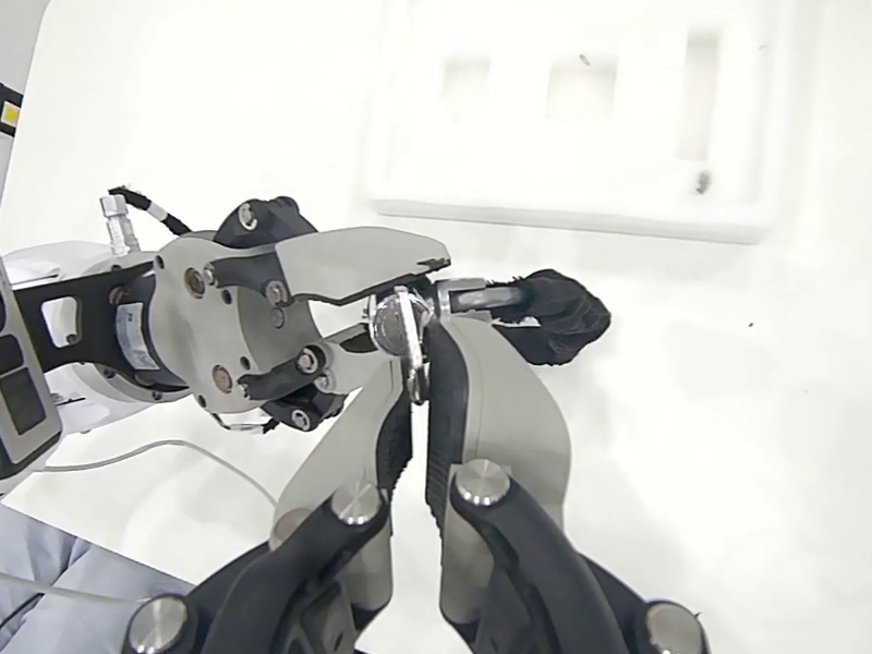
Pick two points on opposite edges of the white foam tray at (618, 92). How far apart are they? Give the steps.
Real size ~ 30.6 cm
Edges: (380, 69), (787, 98)
Size in the image = sqrt((787 - 380)**2 + (98 - 69)**2) = 408 px
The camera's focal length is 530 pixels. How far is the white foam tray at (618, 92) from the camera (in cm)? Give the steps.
Depth = focal length * real size / size in the image = 530 * 30.6 / 408 = 39.8 cm
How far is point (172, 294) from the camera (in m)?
0.21
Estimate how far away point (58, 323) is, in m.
0.22
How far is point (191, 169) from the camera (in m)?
0.51
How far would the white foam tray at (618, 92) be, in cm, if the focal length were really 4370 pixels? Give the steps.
Depth = focal length * real size / size in the image = 4370 * 30.6 / 408 = 327.8 cm
